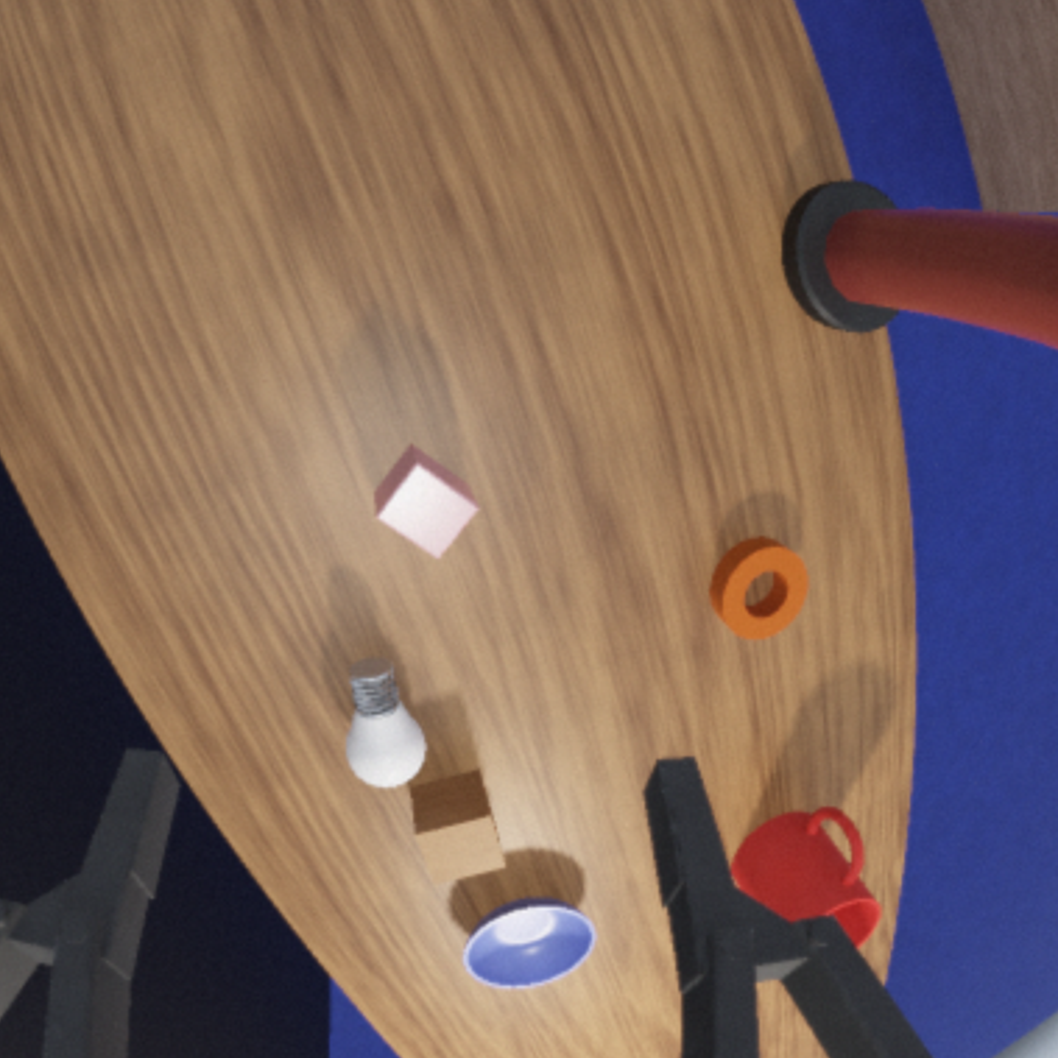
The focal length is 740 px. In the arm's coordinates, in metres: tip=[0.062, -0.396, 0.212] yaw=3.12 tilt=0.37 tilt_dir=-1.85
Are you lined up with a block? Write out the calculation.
Block: at (425, 501)
Spot straight below the gripper: (374, 438)
Error right in the image ≈ 0.022 m
Error up in the image ≈ -0.022 m
Image right, in the arm's axes = (cos(yaw), sin(yaw)) = (cos(3.12), sin(3.12)) = (-1.000, 0.022)
Image up, in the arm's axes = (-sin(yaw), cos(yaw)) = (-0.022, -1.000)
Move = error right · image right + error up · image up = 0.022 · (-1.000, 0.022) + (-0.022) · (-0.022, -1.000) = (-0.022, 0.022) m
Goal = tip + move = (0.062, -0.396) + (-0.022, 0.022) = (0.040, -0.374) m
Distance to move = √((-0.022)² + 0.022²) = 0.031 m
Lined up (within 0.02 m)? 0.031 ≥ 0.02, so no
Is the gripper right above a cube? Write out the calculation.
Cube: at (456, 827)
Spot straight below the gripper: (374, 438)
Error right in the image ≈ 0.042 m
Error up in the image ≈ -0.224 m
Image right, in the arm's axes = (cos(yaw), sin(yaw)) = (cos(3.12), sin(3.12)) = (-1.000, 0.022)
Image up, in the arm's axes = (-sin(yaw), cos(yaw)) = (-0.022, -1.000)
Move = error right · image right + error up · image up = 0.042 · (-1.000, 0.022) + (-0.224) · (-0.022, -1.000) = (-0.037, 0.225) m
Goal = tip + move = (0.062, -0.396) + (-0.037, 0.225) = (0.025, -0.171) m
Distance to move = √((-0.037)² + 0.225²) = 0.228 m
Lined up (within 0.02 m)? 0.228 ≥ 0.02, so no
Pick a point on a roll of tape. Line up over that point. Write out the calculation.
Roll of tape: at (774, 601)
Spot straight below the gripper: (374, 438)
Error right in the image ≈ 0.246 m
Error up in the image ≈ -0.100 m
Image right, in the arm's axes = (cos(yaw), sin(yaw)) = (cos(3.12), sin(3.12)) = (-1.000, 0.022)
Image up, in the arm's axes = (-sin(yaw), cos(yaw)) = (-0.022, -1.000)
Move = error right · image right + error up · image up = 0.246 · (-1.000, 0.022) + (-0.100) · (-0.022, -1.000) = (-0.244, 0.105) m
Goal = tip + move = (0.062, -0.396) + (-0.244, 0.105) = (-0.182, -0.291) m
Distance to move = √((-0.244)² + 0.105²) = 0.266 m
Lined up before moving (within 0.02 m)? 0.266 ≥ 0.02, so no
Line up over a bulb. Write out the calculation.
Bulb: at (381, 727)
Spot straight below the gripper: (374, 438)
Error right in the image ≈ -0.002 m
Error up in the image ≈ -0.153 m
Image right, in the arm's axes = (cos(yaw), sin(yaw)) = (cos(3.12), sin(3.12)) = (-1.000, 0.022)
Image up, in the arm's axes = (-sin(yaw), cos(yaw)) = (-0.022, -1.000)
Move = error right · image right + error up · image up = -0.002 · (-1.000, 0.022) + (-0.153) · (-0.022, -1.000) = (0.005, 0.153) m
Goal = tip + move = (0.062, -0.396) + (0.005, 0.153) = (0.067, -0.243) m
Distance to move = √(0.005² + 0.153²) = 0.153 m
Lined up before moving (within 0.02 m)? 0.153 ≥ 0.02, so no
